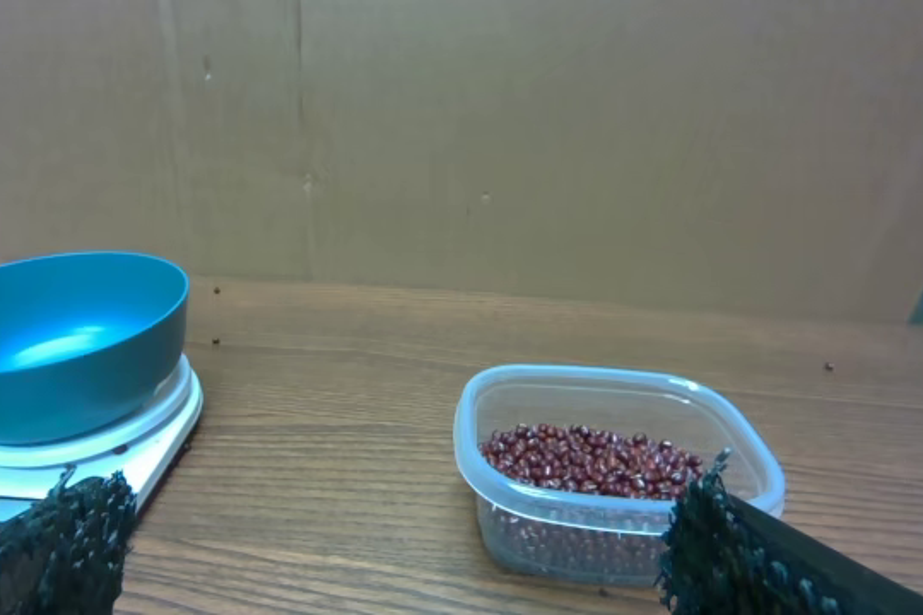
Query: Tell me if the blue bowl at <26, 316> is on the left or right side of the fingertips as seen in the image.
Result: left
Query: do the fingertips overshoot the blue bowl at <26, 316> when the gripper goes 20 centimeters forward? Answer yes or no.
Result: no
